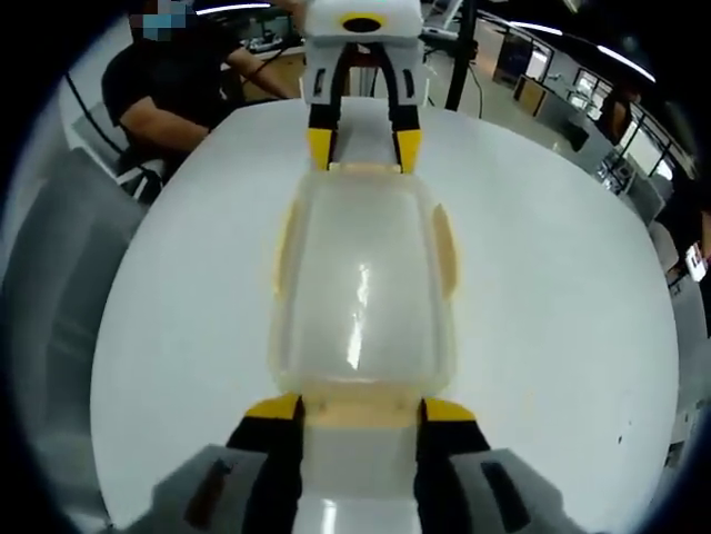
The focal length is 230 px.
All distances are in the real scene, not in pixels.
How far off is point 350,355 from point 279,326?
0.047 meters

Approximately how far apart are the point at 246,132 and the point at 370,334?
32.1 cm

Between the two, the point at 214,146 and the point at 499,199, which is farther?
the point at 214,146

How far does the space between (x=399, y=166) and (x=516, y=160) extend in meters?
0.202

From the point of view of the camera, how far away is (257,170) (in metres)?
0.207

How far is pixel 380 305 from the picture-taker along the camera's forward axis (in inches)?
5.52

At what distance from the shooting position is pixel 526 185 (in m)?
0.211

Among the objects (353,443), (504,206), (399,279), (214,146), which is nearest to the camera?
(353,443)

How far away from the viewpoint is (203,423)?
0.357ft

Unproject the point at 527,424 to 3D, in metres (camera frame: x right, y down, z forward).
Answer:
(0.118, 0.096, 0.107)

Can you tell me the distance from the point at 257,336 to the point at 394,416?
0.314ft

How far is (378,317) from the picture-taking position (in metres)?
0.137

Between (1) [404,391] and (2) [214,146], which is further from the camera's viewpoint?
(2) [214,146]

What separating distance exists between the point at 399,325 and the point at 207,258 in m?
0.156

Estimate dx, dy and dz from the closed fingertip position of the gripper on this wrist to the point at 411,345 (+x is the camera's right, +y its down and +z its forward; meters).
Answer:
(0.021, -0.020, 0.003)

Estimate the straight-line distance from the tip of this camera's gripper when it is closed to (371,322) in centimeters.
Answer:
3.5

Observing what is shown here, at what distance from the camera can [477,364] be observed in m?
0.129

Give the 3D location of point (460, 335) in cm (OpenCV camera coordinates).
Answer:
(6.6, 3.2, 13.6)

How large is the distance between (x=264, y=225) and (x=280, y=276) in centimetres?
5.5

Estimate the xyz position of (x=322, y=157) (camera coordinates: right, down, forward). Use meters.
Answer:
(-0.030, -0.111, 0.180)

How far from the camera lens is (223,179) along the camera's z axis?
0.205m

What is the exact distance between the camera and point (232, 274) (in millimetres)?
155

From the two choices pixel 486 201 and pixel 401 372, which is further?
pixel 486 201

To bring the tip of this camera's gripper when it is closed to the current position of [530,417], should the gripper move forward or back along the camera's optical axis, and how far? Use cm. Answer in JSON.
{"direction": "back", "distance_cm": 1.8}

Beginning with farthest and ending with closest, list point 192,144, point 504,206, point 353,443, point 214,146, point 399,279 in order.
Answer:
point 192,144, point 214,146, point 504,206, point 399,279, point 353,443

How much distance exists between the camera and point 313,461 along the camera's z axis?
0.342 feet

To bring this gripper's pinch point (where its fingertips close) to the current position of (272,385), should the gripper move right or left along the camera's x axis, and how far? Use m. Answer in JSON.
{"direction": "left", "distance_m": 0.061}
